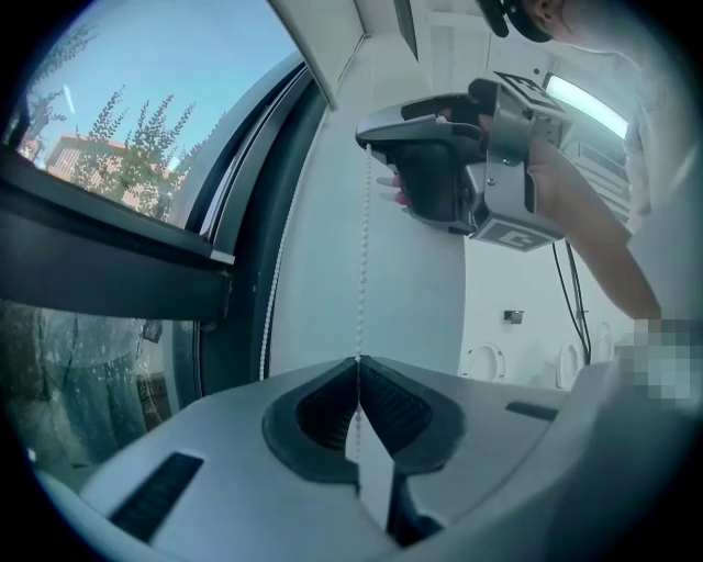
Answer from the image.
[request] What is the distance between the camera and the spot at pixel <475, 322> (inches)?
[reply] About 52.2 in from the camera.
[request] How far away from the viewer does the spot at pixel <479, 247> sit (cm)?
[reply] I'd estimate 143.2 cm.
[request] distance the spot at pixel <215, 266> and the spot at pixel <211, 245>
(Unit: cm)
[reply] Around 3.4 cm, point to point.
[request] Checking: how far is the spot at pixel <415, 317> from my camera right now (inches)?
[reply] Close to 6.2 in.
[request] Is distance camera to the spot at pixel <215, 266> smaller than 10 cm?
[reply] No
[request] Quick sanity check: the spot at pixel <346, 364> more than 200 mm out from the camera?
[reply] No
